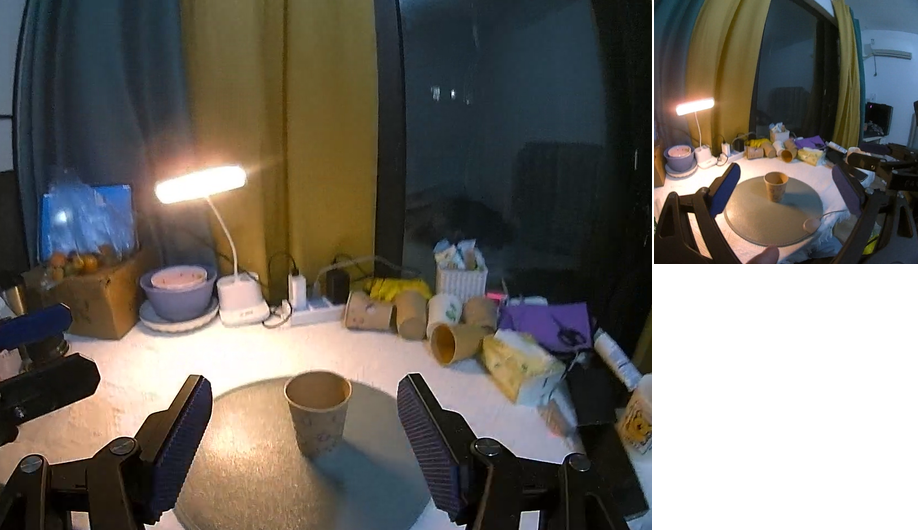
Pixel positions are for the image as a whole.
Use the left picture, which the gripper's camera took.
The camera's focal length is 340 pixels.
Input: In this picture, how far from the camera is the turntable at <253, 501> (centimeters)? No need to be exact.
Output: Roughly 27 centimeters.
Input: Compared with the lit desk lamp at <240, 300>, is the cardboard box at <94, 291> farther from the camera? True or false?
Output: False.
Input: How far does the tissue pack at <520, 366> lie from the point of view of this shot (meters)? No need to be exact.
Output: Roughly 0.40 meters.
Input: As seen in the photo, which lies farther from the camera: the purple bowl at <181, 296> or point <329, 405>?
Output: The purple bowl at <181, 296>.
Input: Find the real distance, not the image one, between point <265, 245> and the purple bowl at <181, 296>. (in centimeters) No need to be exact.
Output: Roughly 20 centimeters.
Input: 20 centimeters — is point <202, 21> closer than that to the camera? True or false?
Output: False.
